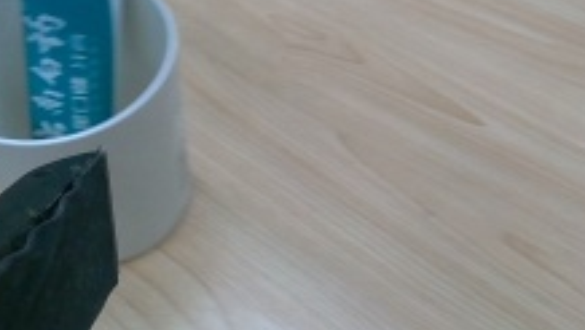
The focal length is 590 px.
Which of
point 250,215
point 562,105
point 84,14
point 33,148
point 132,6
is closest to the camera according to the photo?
point 33,148

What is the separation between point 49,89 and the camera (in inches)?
7.57

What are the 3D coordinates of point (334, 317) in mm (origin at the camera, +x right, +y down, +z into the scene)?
(17, 62, 241)

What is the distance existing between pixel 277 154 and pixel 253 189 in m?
0.022

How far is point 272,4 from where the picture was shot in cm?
33.8

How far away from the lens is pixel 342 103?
0.987 ft

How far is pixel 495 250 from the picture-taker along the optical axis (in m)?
0.260

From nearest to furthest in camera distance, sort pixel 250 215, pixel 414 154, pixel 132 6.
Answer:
pixel 132 6
pixel 250 215
pixel 414 154

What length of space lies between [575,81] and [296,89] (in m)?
0.156

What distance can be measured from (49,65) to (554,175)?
230mm

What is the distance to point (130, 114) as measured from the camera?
17.1 cm

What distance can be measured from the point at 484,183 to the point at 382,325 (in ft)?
0.291

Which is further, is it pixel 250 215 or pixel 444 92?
pixel 444 92

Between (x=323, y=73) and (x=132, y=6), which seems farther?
(x=323, y=73)

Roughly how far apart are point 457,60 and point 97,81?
0.202 metres

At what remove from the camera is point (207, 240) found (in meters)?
0.257

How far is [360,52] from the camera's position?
1.052 ft

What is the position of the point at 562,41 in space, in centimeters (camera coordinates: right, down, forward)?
(15.8, -7.2, 33.3)

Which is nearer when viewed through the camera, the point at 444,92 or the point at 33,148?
the point at 33,148

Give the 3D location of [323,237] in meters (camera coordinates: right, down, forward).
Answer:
(0.014, 0.032, 0.260)

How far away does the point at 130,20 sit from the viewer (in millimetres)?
210

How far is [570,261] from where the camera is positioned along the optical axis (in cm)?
25.9
